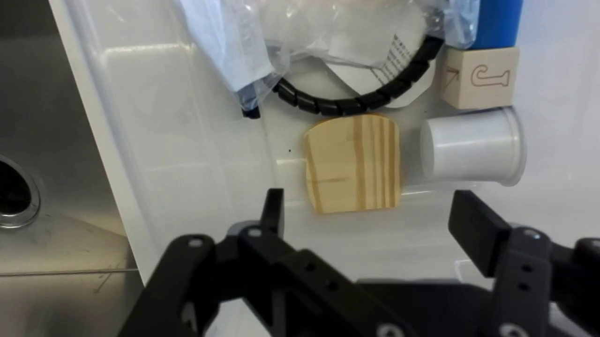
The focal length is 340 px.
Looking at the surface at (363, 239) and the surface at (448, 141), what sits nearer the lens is the surface at (448, 141).
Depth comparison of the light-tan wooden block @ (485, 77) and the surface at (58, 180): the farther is the surface at (58, 180).
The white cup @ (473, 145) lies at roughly 0.198 m from the camera.
